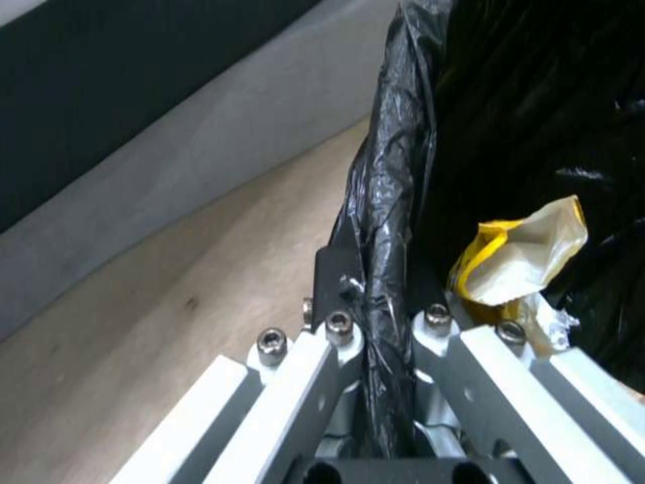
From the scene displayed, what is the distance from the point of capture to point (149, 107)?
36.0cm

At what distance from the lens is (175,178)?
48.4 centimetres

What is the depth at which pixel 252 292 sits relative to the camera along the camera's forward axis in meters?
0.473

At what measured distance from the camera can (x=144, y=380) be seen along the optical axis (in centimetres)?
44.2

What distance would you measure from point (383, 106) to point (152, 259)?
19.70 inches

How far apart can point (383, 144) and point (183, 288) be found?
0.446 metres

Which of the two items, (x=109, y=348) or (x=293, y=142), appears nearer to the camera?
(x=109, y=348)

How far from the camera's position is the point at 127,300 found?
0.499m

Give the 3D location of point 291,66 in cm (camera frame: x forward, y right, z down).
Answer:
(46.8, -4.4, -19.3)

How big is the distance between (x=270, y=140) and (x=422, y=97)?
0.431 m

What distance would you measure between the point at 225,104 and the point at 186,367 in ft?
0.896

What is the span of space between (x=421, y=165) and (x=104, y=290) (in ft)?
1.797

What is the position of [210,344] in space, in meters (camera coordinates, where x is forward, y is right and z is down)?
(0.448, -0.153, 0.101)

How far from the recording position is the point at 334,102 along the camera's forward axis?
0.556m

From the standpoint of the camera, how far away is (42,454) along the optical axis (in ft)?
1.370

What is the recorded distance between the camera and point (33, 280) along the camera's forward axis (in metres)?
0.456

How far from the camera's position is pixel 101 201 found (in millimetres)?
443

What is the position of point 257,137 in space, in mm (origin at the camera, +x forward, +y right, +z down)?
(514, -102, -128)

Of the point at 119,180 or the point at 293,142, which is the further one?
the point at 293,142

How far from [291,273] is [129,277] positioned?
0.265 metres
